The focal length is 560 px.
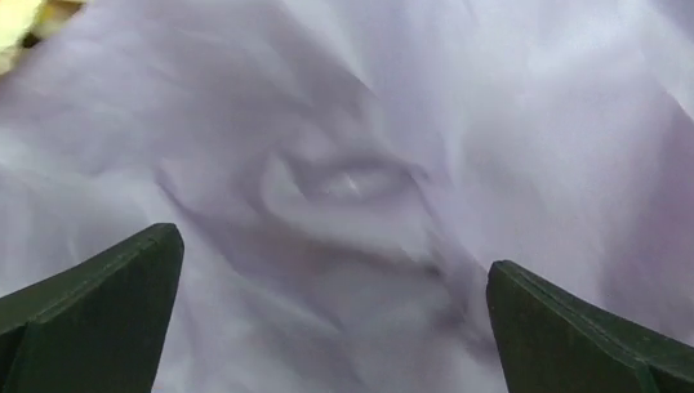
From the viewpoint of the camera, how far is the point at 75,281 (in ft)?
0.347

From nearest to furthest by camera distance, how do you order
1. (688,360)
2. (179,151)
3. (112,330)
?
(688,360) < (112,330) < (179,151)

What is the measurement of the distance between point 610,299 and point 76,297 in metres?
0.158

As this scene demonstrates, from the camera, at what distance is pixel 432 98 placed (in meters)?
0.180

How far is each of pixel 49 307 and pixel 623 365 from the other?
8.9cm

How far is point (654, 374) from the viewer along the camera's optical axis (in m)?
0.075

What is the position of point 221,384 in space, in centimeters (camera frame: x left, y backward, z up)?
(4.1, -17.8, -6.1)

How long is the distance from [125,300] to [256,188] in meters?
0.066

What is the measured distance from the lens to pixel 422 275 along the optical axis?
0.185m

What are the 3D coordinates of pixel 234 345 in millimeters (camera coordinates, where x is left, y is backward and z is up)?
(36, -177, -48)

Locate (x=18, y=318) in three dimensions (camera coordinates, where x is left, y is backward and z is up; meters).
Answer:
(0.052, -0.086, -0.019)

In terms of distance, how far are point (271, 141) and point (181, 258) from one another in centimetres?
4.6

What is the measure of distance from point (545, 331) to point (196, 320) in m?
0.108

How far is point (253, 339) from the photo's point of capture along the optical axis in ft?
0.588

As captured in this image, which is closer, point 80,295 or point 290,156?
point 80,295

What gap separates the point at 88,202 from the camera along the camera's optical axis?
16.5 centimetres

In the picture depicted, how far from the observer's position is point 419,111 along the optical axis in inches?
7.06

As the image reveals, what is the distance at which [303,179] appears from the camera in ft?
0.581

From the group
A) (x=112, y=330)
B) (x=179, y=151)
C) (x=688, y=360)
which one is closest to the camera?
(x=688, y=360)

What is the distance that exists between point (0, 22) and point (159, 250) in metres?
0.068

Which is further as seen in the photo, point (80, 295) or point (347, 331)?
point (347, 331)

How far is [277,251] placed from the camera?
0.586ft
